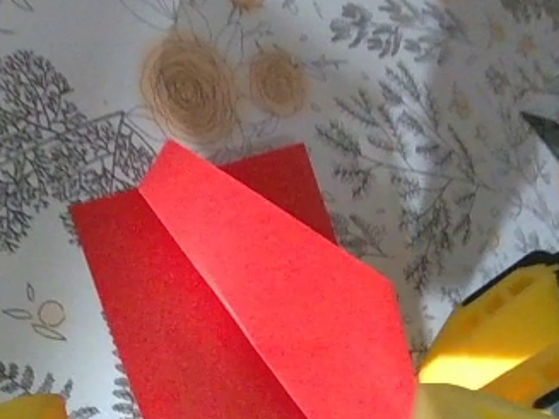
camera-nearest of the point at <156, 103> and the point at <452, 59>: the point at <156, 103>
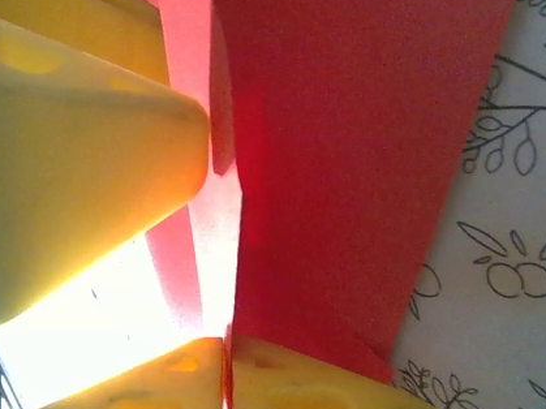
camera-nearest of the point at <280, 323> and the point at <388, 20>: the point at <388, 20>
